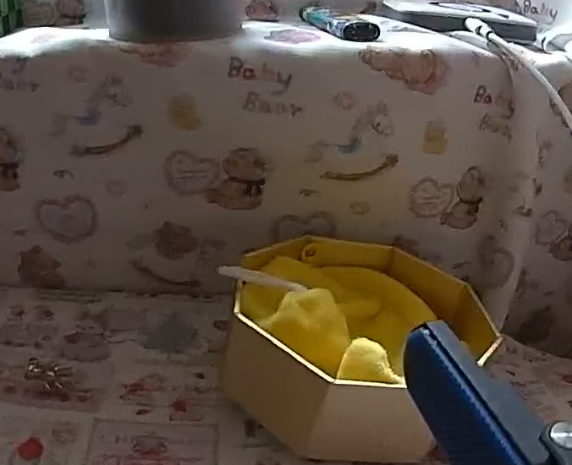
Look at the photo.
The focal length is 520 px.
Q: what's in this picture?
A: An open octagonal box with yellow cloth-like material in it sits on patterned fabric, with a blue and black gripper finger reaching in from the lower right.
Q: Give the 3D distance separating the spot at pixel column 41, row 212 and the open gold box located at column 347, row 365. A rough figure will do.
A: 19 centimeters
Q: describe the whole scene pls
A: A wrist-camera view shows an open eight-sided tan box holding soft yellow material and a thin pale stick, resting on fabric with a faded print. Behind it, a raised surface is draped in cloth printed with teddy bears, rocking horses and hearts, with a grey round-sided object, a small dark tube-like item and a flat device with a white cable on top. A blue and black gripper finger comes in at the lower right.
